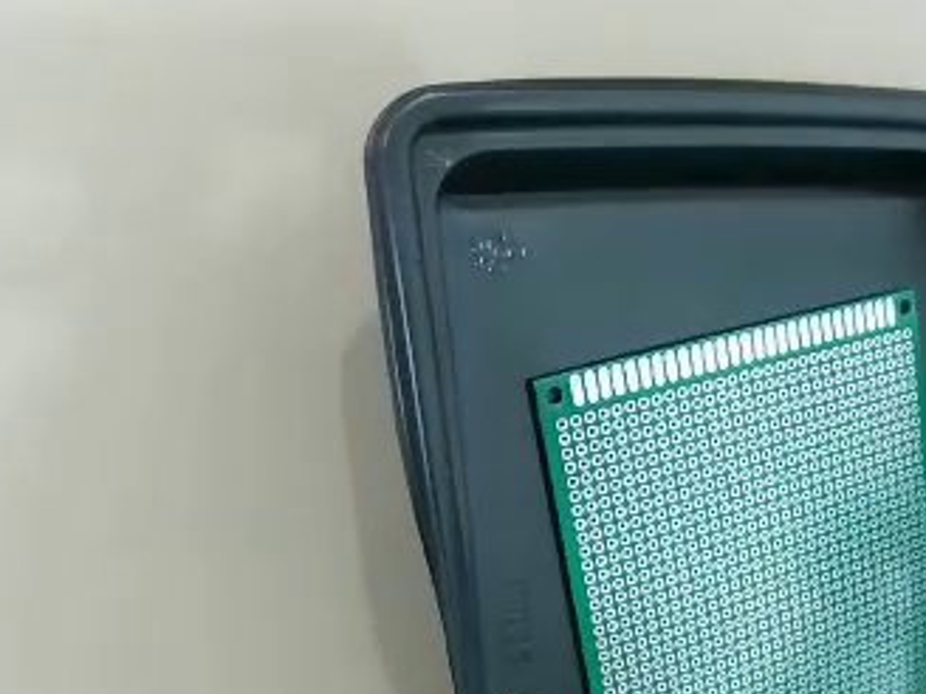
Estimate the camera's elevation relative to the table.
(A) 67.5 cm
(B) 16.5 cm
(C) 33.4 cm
B
